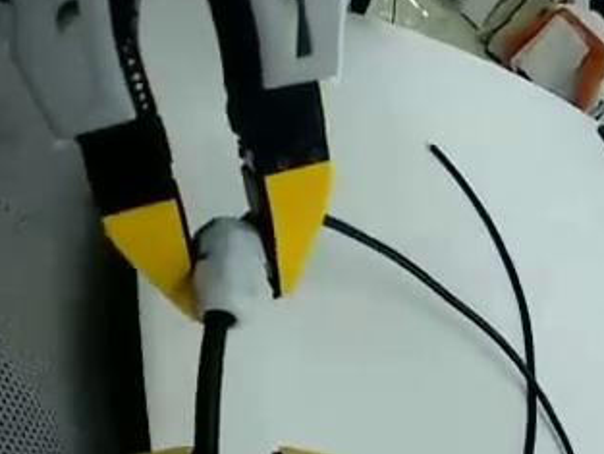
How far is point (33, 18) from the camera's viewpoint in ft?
0.224

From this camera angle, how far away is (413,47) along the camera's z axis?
1.801 ft

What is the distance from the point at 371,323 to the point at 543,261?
244 mm

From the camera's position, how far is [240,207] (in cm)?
26.3

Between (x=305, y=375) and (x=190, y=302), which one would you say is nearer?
(x=190, y=302)

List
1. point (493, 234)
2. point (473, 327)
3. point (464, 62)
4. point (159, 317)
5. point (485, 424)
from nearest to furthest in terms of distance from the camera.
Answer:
point (159, 317) → point (485, 424) → point (473, 327) → point (493, 234) → point (464, 62)

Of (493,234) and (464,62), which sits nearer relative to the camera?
(493,234)

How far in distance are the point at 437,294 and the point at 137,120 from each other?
249 mm

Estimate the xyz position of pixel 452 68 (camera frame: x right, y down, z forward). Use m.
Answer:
(0.234, -0.243, 0.561)

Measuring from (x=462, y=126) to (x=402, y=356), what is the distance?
1.044ft

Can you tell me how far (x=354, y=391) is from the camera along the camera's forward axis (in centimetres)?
22.0

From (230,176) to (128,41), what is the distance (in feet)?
0.624

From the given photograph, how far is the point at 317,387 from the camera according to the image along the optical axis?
21.3cm

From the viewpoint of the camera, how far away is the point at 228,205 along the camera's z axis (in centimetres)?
26.1

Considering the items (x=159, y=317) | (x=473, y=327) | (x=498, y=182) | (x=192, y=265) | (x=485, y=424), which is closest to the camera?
(x=192, y=265)

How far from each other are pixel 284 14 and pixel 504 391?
288mm

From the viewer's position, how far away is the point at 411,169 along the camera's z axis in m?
0.359

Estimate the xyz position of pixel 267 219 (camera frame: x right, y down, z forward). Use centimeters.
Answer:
(-1.0, -0.2, 11.8)

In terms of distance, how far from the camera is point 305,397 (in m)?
0.207

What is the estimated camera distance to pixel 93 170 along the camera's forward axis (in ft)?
0.309

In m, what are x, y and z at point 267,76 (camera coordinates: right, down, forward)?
(-0.008, -0.038, 0.098)

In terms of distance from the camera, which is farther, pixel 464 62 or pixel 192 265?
pixel 464 62

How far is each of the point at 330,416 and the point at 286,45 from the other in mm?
186
